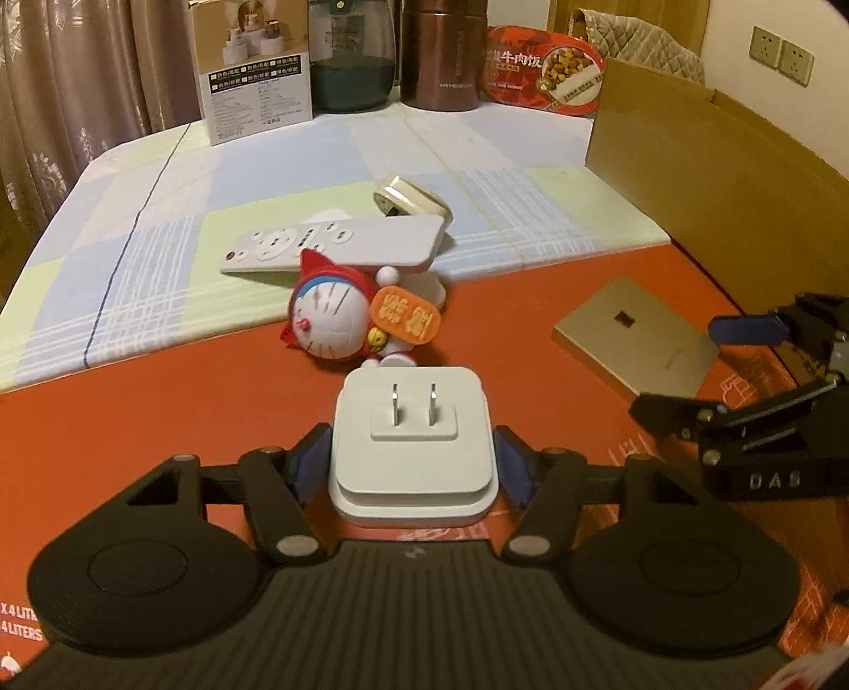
- If the white remote were slid to the white plug adapter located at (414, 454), which way would it move in the image, down or up?
- Down.
- Taking the white plug adapter as the reference, is the white remote farther or closer from the camera's point of view?
- Farther.
- Estimate the width of the white plug adapter: is it below 1.3 in?
- No.
